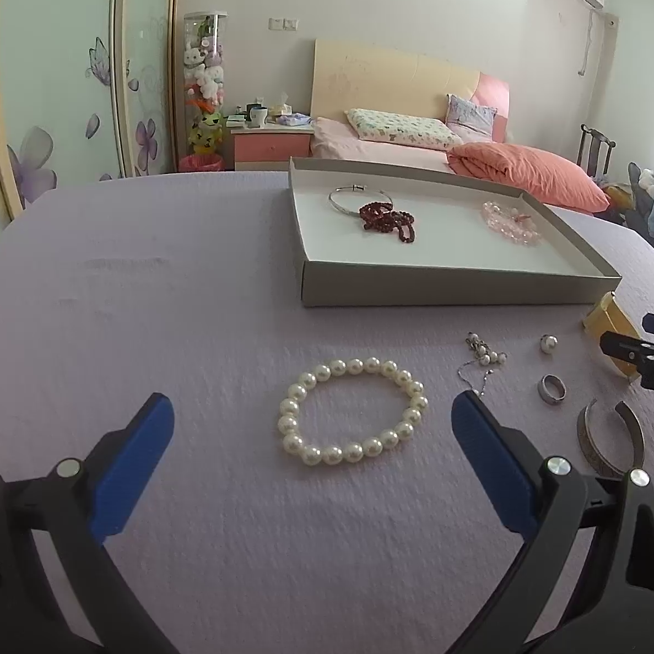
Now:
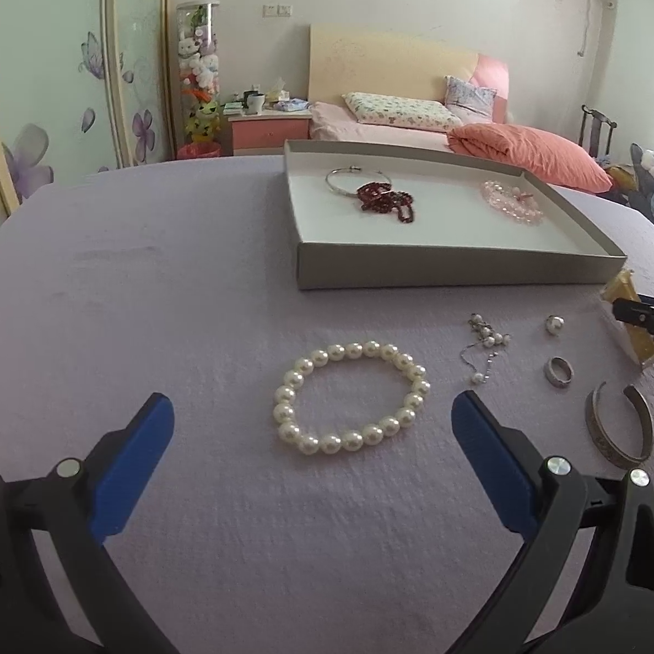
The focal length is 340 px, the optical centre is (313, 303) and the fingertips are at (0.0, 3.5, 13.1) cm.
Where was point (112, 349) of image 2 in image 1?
[119, 357]
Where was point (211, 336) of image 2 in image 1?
[218, 349]
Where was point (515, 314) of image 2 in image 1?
[511, 334]
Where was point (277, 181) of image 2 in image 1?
[282, 198]
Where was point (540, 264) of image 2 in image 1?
[536, 285]
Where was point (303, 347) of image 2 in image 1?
[307, 362]
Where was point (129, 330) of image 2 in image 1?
[136, 339]
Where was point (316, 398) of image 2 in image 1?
[319, 412]
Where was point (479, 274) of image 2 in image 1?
[477, 295]
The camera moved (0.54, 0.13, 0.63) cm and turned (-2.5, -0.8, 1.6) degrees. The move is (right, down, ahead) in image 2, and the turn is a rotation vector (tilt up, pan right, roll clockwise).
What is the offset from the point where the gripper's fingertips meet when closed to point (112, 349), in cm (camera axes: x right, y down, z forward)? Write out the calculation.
Same point in image 1: (119, 357)
Lens distortion: too large to triangulate
Depth by eye ≈ 16.9 cm
Right of the camera ≈ -11.5 cm
Down from the camera ≈ 2.7 cm
Offset = (right, down, depth) - fingertips = (-11.5, 2.7, 16.9) - (0.0, 3.5, 13.1) = (-11.5, -0.8, 3.8) cm
Between the fingers? no
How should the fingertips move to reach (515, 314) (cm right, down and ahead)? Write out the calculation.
Same point in image 1: (511, 334)
Lens distortion: too large to triangulate
Depth by eye ≈ 20.9 cm
Right of the camera ≈ 14.3 cm
Down from the camera ≈ 0.8 cm
Offset = (right, down, depth) - fingertips = (14.3, 0.8, 20.9) - (0.0, 3.5, 13.1) = (14.3, -2.7, 7.8) cm
Between the fingers? no
